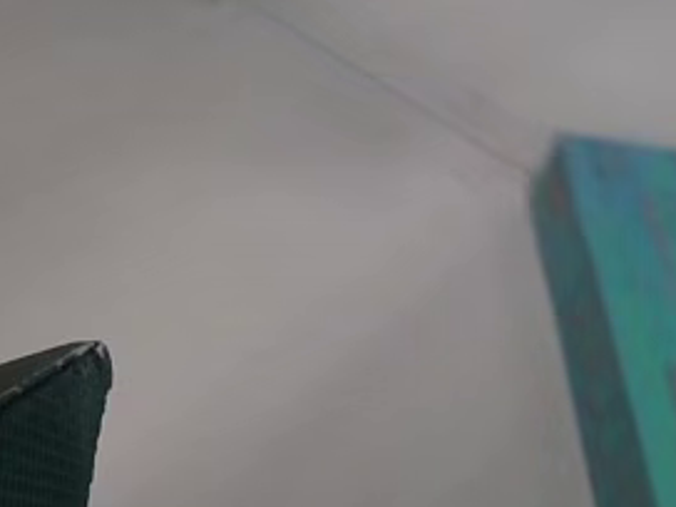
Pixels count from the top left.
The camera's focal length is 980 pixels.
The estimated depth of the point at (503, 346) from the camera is 11.7 inches.
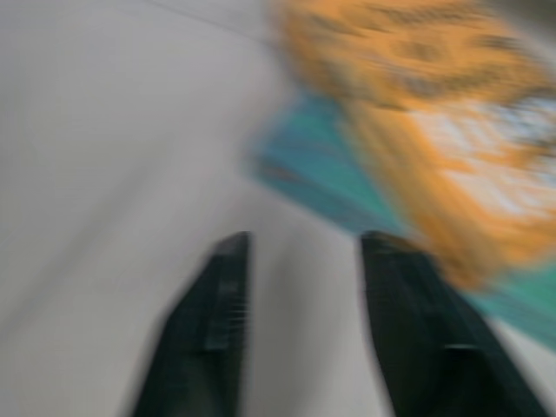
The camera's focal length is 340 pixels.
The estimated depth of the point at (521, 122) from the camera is 7.6 inches.
